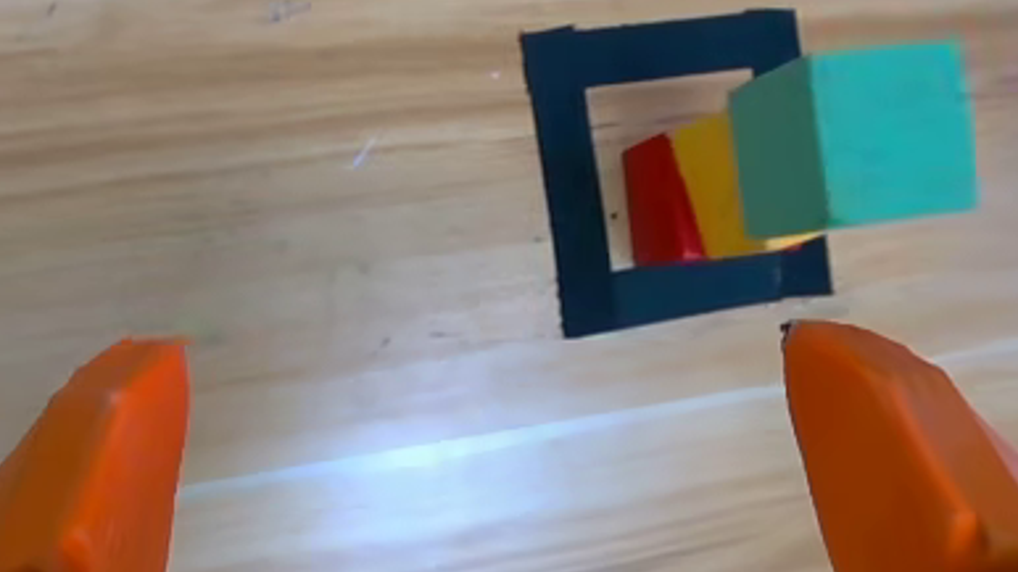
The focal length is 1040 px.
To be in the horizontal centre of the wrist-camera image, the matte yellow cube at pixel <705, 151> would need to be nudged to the left.
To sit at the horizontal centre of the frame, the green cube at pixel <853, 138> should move left.
